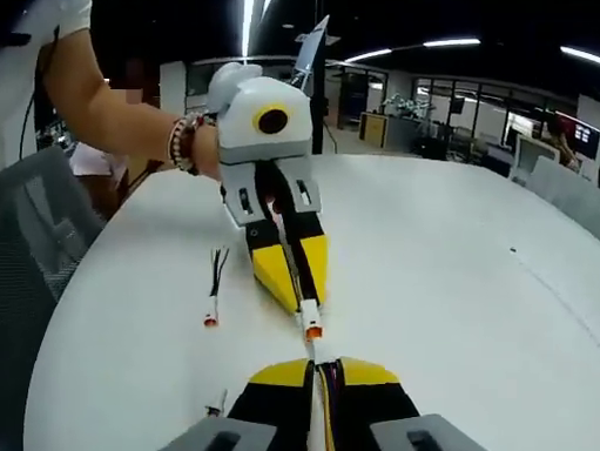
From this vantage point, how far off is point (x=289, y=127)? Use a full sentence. Point (x=289, y=127) appears at a camera distance of 19.0 centimetres.
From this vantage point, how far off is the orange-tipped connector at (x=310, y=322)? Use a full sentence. The orange-tipped connector at (x=310, y=322) appears at a camera distance of 15.7 centimetres.
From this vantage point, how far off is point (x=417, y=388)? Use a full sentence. Point (x=417, y=388) appears at a camera distance of 12.2 centimetres.
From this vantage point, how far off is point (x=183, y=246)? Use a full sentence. Point (x=183, y=246) appears at a camera distance of 26.6 centimetres.
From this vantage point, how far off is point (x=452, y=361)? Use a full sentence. Point (x=452, y=361) appears at a camera distance of 13.5 centimetres.
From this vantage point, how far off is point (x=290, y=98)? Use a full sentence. Point (x=290, y=98) appears at a camera distance of 17.5 centimetres.
